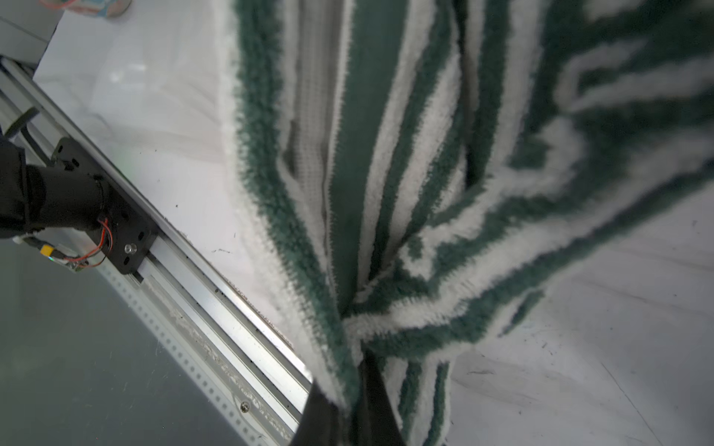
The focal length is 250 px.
**Question:** Is the spot at [218, 259] or is the spot at [344, 431] the farther one from the camera?
**Answer:** The spot at [218, 259]

**Question:** Is the spot at [489, 383] less than 14 centimetres from the camera?
**Answer:** No

**Question:** which is nearer, the spot at [577, 385] or the spot at [170, 163]
**Answer:** The spot at [577, 385]

**Question:** Estimate the camera's range to the spot at [589, 292]. In cm, please. A rough figure will do.
**Answer:** 20 centimetres

**Question:** What's the z-distance of the spot at [208, 345] from the camera in cm? A rough figure will do.
**Answer:** 28 centimetres

